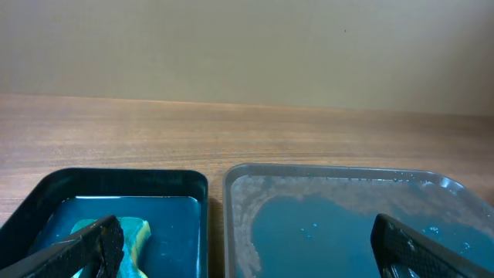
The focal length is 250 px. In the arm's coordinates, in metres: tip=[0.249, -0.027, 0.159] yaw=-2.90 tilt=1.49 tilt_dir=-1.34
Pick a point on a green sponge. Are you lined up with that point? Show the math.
Green sponge: pixel (134, 226)
Going straight down, the gripper lands: below the image
Error right in the image ~ -0.095 m
Error up in the image ~ 0.103 m
Image right, in the arm's axes = (cos(yaw), sin(yaw)) = (cos(-2.90), sin(-2.90)) = (-0.971, -0.239)
Image up, in the arm's axes = (-sin(yaw), cos(yaw)) = (0.239, -0.971)
Move = error right * image right + error up * image up = -0.095 * (-0.971, -0.239) + 0.103 * (0.239, -0.971) = (0.117, -0.077) m
Goal = tip + move = (0.249, -0.027) + (0.117, -0.077) = (0.366, -0.104) m
Distance to move = sqrt(0.117**2 + (-0.077)**2) = 0.140 m
Lined up (within 0.02 m)? 0.140 >= 0.02, so no
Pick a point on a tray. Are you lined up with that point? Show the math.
Tray: pixel (301, 208)
Going straight down, the gripper lands: below the image
Error right in the image ~ 0.095 m
Error up in the image ~ 0.181 m
Image right, in the arm's axes = (cos(yaw), sin(yaw)) = (cos(-2.90), sin(-2.90)) = (-0.971, -0.239)
Image up, in the arm's axes = (-sin(yaw), cos(yaw)) = (0.239, -0.971)
Move = error right * image right + error up * image up = 0.095 * (-0.971, -0.239) + 0.181 * (0.239, -0.971) = (-0.049, -0.198) m
Goal = tip + move = (0.249, -0.027) + (-0.049, -0.198) = (0.200, -0.225) m
Distance to move = sqrt((-0.049)**2 + (-0.198)**2) = 0.204 m
Lined up (within 0.02 m)? 0.204 >= 0.02, so no
